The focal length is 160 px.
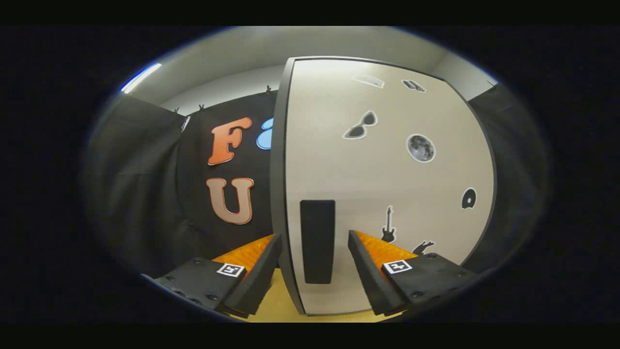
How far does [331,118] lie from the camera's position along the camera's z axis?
173 millimetres

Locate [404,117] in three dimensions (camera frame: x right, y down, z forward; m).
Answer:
(0.121, -0.098, 0.170)

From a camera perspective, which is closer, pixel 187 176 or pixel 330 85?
pixel 330 85

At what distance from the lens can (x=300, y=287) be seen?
16.5 cm

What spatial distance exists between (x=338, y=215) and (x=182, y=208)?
3.563 feet

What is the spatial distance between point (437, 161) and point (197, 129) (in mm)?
1246

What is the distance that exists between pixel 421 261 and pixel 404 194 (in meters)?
0.111

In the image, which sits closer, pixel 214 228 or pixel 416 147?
pixel 416 147

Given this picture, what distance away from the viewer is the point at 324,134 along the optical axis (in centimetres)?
17.4

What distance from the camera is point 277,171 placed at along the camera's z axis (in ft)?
0.577

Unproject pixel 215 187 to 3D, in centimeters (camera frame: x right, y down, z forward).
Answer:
(-52.7, 4.0, 74.0)

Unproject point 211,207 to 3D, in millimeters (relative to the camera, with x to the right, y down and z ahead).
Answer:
(-571, 173, 748)

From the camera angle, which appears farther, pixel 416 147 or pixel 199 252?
pixel 199 252

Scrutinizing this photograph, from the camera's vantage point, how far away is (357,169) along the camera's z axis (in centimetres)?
16.7

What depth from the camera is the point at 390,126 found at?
0.171m

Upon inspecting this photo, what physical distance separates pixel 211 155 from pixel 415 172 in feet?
3.069

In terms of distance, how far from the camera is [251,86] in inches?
62.01

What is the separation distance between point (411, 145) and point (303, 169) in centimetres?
13.9

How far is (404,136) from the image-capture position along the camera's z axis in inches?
6.58

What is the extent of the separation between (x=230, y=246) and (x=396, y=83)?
3.344 feet

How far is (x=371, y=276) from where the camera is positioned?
0.230 feet
